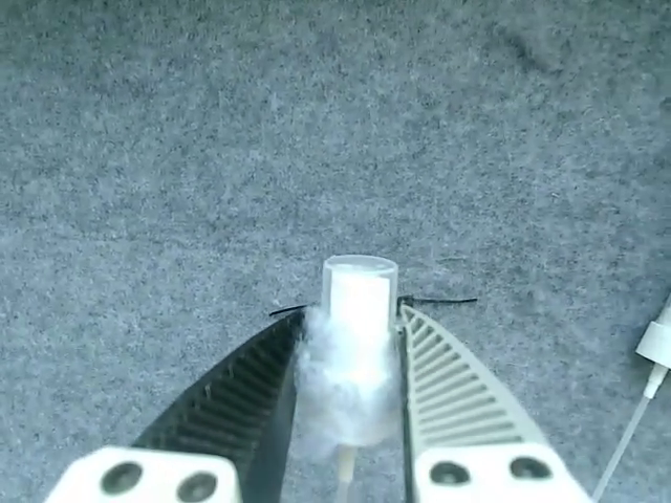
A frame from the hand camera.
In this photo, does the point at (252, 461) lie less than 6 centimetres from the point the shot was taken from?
no

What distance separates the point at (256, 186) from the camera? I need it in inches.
Somewhere near 10.1 inches.

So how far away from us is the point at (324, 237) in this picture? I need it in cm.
Looks like 25.3 centimetres.

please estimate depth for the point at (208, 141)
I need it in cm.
The camera is 26.1 centimetres from the point at (208, 141).

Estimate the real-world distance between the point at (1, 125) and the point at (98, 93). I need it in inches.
Around 2.7 inches, point to point.

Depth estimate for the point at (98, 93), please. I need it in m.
Somewhere near 0.271 metres.

